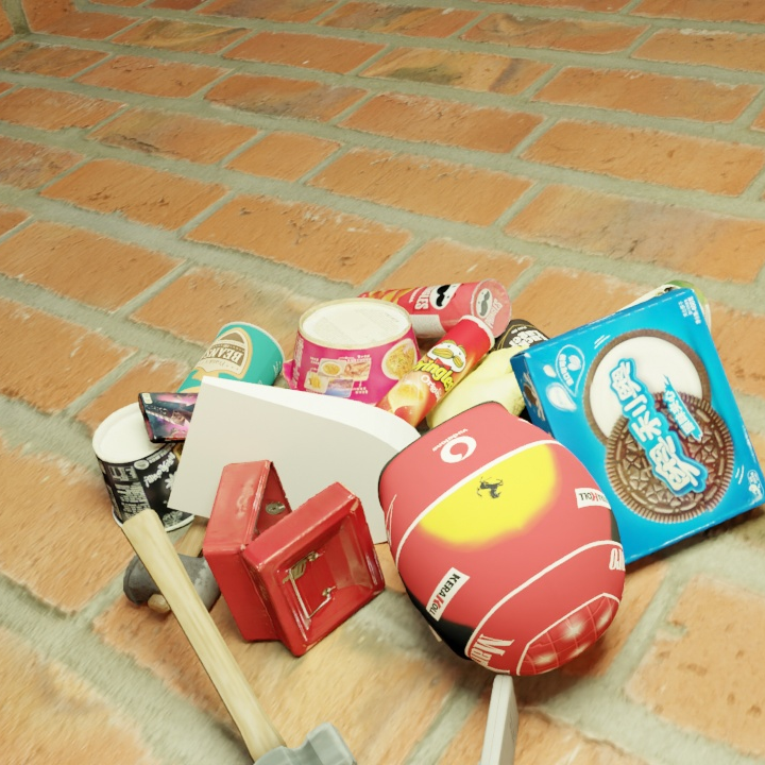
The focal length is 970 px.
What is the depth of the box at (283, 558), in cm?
99.0
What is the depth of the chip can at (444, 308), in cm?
127.5
